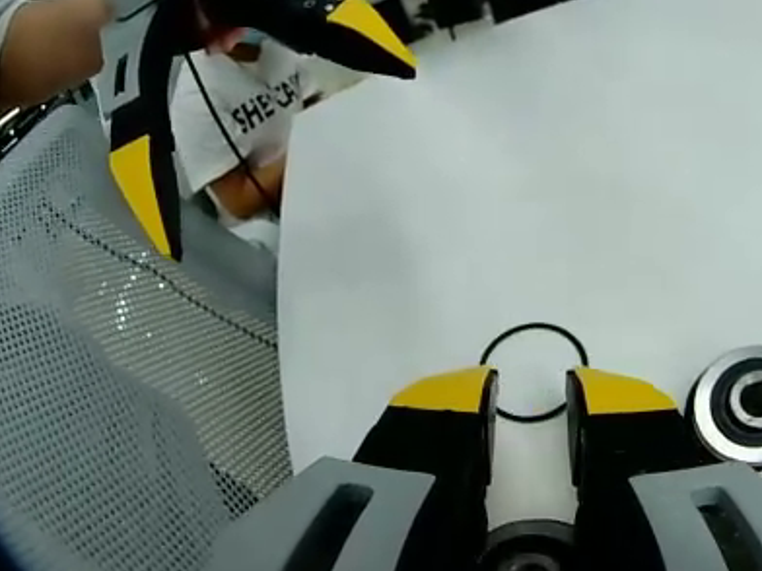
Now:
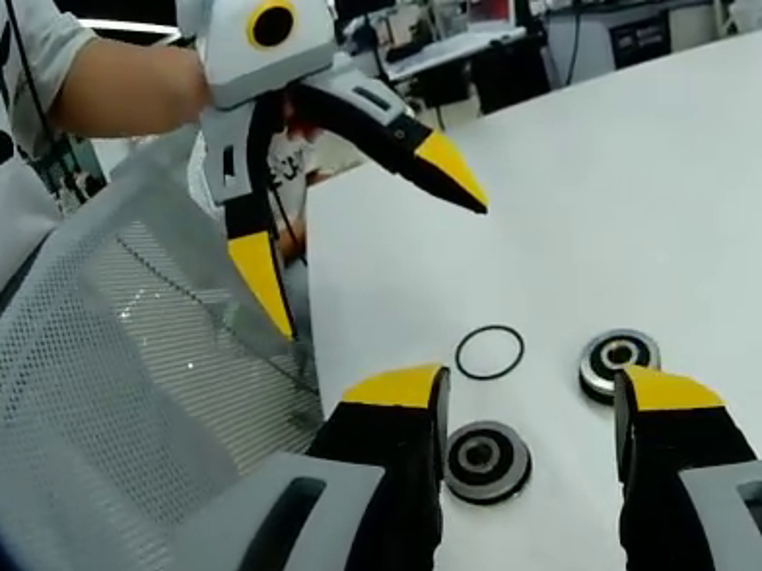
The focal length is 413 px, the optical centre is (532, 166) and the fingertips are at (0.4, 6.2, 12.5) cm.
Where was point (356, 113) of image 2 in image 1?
out of view
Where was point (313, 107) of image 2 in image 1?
[223, 2]
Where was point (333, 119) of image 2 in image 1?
[247, 11]
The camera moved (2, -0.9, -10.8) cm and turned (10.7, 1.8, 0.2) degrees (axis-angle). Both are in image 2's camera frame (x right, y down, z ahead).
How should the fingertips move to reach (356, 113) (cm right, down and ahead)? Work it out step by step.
Match in image 1: out of view, so can't triangulate
Depth by eye: about 21.0 cm
Right of the camera: about -9.6 cm
Down from the camera: about -2.9 cm
From the fingertips = (right, down, depth) - fingertips = (-9.6, -2.9, 21.0) - (0.4, 6.2, 12.5) = (-10.0, -9.1, 8.5) cm
Would closing now pinch that exact spot? no
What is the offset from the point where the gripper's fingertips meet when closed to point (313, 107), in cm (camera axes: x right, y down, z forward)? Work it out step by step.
Match in image 1: (223, 2)
Lens distortion: too large to triangulate
Depth by eye: about 21.3 cm
Right of the camera: about -12.6 cm
Down from the camera: about -3.4 cm
From the fingertips = (right, down, depth) - fingertips = (-12.6, -3.4, 21.3) - (0.4, 6.2, 12.5) = (-13.0, -9.6, 8.8) cm
Would closing now pinch that exact spot? no
